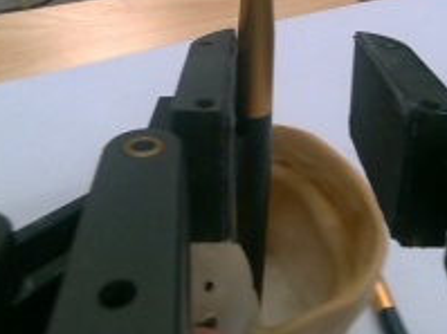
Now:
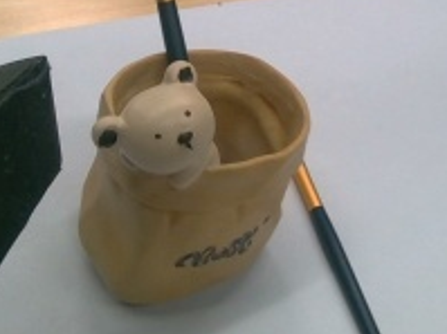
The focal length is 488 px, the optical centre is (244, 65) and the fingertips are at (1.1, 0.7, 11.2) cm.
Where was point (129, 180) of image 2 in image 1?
out of view
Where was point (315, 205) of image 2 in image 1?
[385, 305]
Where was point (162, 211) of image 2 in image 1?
out of view
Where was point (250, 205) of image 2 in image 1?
out of view
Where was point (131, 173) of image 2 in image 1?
out of view
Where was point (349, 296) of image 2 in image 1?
out of view
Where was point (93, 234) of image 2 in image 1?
out of view
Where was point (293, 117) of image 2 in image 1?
[360, 220]
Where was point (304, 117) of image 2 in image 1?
[376, 225]
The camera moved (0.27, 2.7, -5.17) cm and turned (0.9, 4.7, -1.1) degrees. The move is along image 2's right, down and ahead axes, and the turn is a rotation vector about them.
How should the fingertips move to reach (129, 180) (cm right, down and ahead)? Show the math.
Match in image 1: out of view, so can't triangulate
Depth ≈ 15.5 cm
Right of the camera = (x - centre x) * depth / focal length = (129 - 244) * 15.5 / 488 = -3.7 cm
Down from the camera = (y - centre y) * depth / focal length = (180 - 65) * 15.5 / 488 = 3.7 cm
Offset = (right, down, depth) - fingertips = (-3.7, 3.7, 15.5) - (1.1, 0.7, 11.2) = (-4.8, 3.0, 4.3) cm
Is that point where the fingertips would close? no
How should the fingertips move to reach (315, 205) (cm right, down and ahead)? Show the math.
Match in image 1: (385, 305)
Lens distortion: small
Without the rotation = (385, 305) rotated by (-0.9, -4.7, 1.1) degrees = (339, 312)
Shift in y = 312 - 205 = 107 px
Pixels from centre = 312 - 65 = 247 px
Depth = (focal length * move down - pixels from centre * move ahead) / shift = (488 * 2.7 - 247 * (-5.17)) / 107 = (1317.6 - (-1276.99)) / 107 = 2594.59 / 107 = 24.2 cm
Right of the camera = (x - centre x) * depth / focal length = (315 - 244) * 24.2 / 488 = 3.5 cm
Down from the camera = (y - centre y) * depth / focal length = (205 - 65) * 24.2 / 488 = 6.9 cm
Offset = (right, down, depth) - fingertips = (3.5, 6.9, 24.2) - (1.1, 0.7, 11.2) = (2.4, 6.2, 13.0) cm
Is that point where the fingertips would close? no
